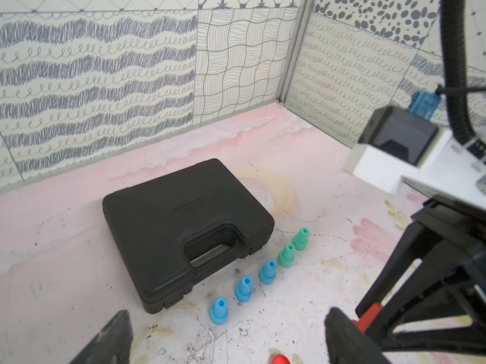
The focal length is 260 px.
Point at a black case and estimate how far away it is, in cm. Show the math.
Position in the image: (189, 216)
Edge pixels: (122, 258), (255, 199)
Apparent span = √((255 − 122)² + (258 − 199)²) = 145 px
Physical span ≈ 22.8 cm
Distance from the camera = focal length × physical span / apparent span = 260 × 22.8 / 145 = 40.9 cm
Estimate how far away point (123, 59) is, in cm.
51.8
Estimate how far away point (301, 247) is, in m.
0.466
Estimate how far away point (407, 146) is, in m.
0.150
